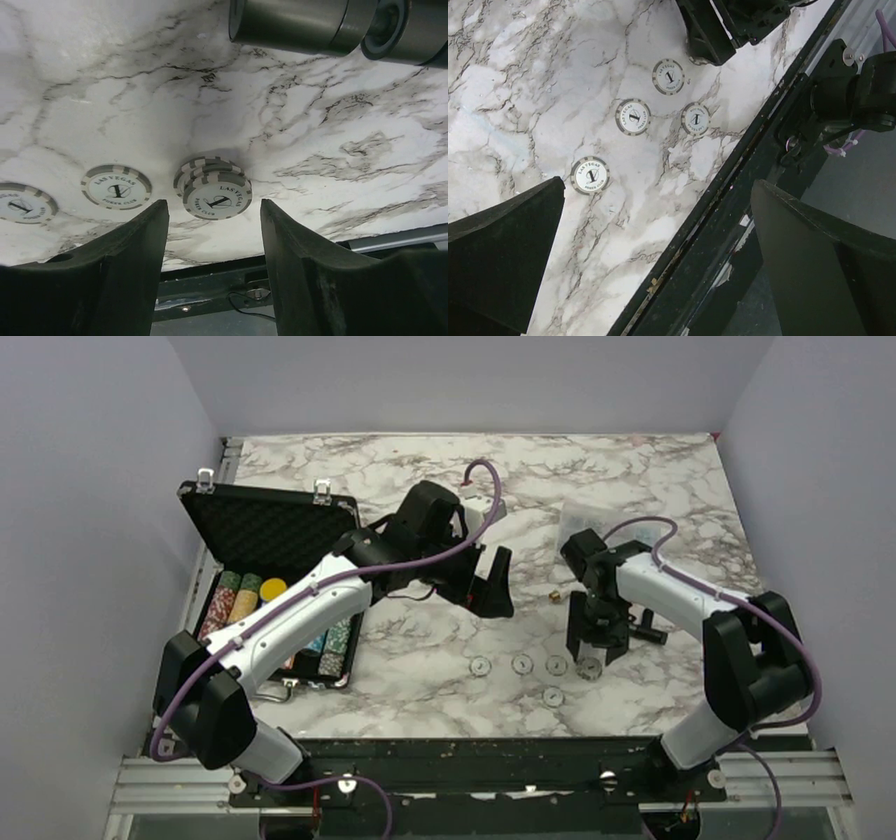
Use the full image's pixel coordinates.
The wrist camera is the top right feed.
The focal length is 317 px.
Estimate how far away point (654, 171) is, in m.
0.36
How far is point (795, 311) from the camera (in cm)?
10.0
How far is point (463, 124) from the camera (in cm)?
27.0
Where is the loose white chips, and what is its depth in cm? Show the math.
Pixel: (633, 117)
Opposite edges: (633, 99), (633, 136)
Size in pixels = 136 - 99 = 37 px
Physical size: about 3.9 cm
Distance = focal length * physical size / size in pixels = 317 * 3.9 / 37 = 33.4 cm
